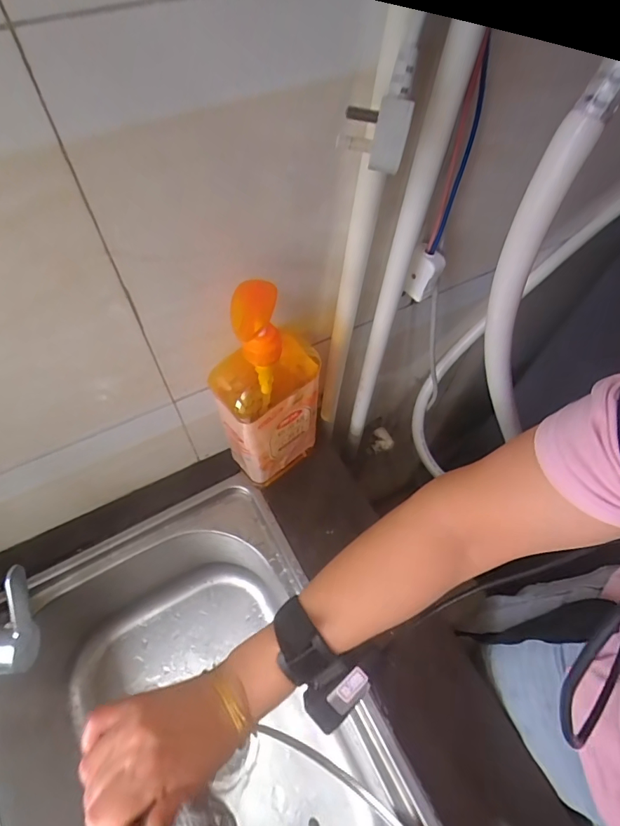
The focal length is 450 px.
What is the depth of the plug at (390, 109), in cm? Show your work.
Endpoints: (412, 43), (375, 172)
Actual size ≈ 7.2 cm
Size in the image = √((412 − 375)² + (172 − 43)²) = 134 px
Depth = focal length × actual size ÷ size in the image = 450 × 7.2 ÷ 134 = 24.2 cm
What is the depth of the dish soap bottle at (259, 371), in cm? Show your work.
Endpoints: (269, 281), (256, 484)
Actual size ≈ 19.8 cm
Size in the image = √((269 − 256)² + (484 − 281)²) = 203 px
Depth = focal length × actual size ÷ size in the image = 450 × 19.8 ÷ 203 = 43.9 cm
